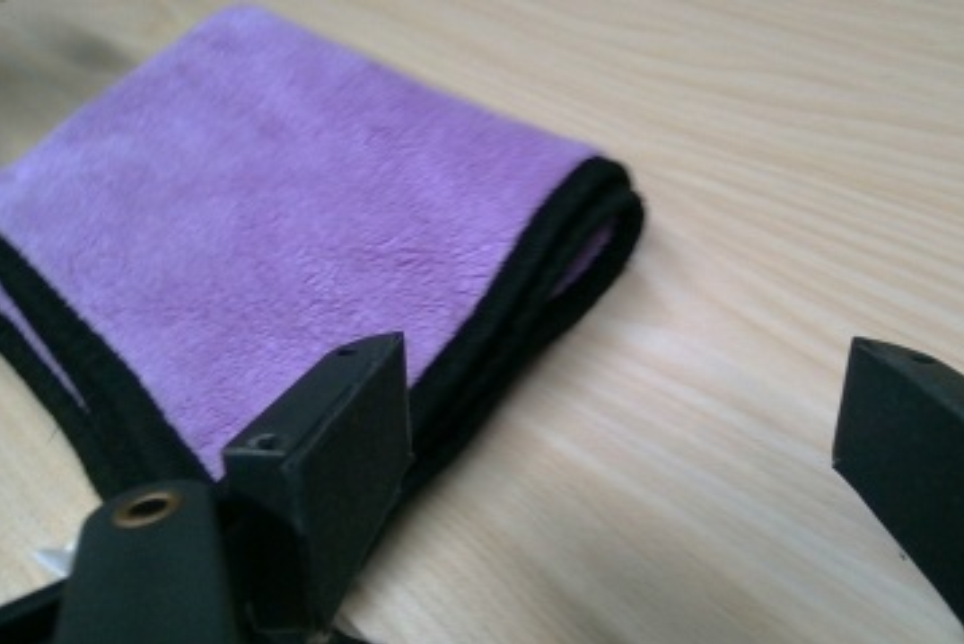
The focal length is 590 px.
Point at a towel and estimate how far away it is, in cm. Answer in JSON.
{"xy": [278, 206], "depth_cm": 19.2}
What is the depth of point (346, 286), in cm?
17.1
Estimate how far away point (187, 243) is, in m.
0.184
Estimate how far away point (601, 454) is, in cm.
14.7
